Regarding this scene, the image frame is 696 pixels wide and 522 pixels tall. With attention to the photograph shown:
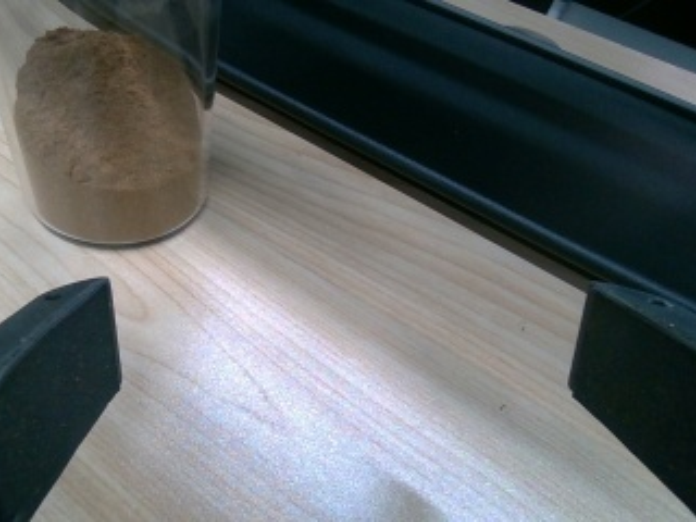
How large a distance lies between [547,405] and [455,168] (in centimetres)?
8.1

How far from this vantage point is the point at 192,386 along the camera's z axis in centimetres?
10.1

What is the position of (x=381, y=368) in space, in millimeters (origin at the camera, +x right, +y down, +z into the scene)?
(8, 26, 115)

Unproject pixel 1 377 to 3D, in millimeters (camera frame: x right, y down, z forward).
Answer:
(-38, 13, 48)

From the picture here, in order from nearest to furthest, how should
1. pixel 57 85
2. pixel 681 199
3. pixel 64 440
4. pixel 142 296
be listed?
pixel 64 440
pixel 57 85
pixel 142 296
pixel 681 199

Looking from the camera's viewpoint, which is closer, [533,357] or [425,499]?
[425,499]

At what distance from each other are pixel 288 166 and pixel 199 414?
9.0 centimetres

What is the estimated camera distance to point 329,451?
0.325 feet

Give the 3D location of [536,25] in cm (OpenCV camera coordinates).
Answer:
(12.0, -15.2, 31.5)

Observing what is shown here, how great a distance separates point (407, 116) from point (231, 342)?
0.114m

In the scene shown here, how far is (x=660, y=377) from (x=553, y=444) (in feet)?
0.166

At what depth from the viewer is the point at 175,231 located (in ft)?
0.420

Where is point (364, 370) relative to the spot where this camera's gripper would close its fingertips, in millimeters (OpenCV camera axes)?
(6, 20, 1)

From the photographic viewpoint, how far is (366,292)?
0.426ft

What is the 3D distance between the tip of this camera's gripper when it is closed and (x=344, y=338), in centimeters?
1.4

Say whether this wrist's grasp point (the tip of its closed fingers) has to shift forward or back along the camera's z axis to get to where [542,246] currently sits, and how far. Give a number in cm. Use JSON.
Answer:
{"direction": "forward", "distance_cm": 4.3}

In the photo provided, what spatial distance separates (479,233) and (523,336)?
38 mm

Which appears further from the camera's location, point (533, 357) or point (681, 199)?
point (681, 199)

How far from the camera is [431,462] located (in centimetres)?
10.3

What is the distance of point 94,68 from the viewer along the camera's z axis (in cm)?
8.9

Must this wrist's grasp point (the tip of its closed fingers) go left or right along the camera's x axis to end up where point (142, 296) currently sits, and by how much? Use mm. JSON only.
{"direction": "left", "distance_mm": 48}

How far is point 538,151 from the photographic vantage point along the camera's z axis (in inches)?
7.29

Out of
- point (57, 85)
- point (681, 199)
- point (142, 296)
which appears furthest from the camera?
point (681, 199)

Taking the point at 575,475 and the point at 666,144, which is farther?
the point at 666,144

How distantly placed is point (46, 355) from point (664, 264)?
0.167 m

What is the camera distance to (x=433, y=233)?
15.3 cm

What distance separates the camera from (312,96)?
6.91 inches
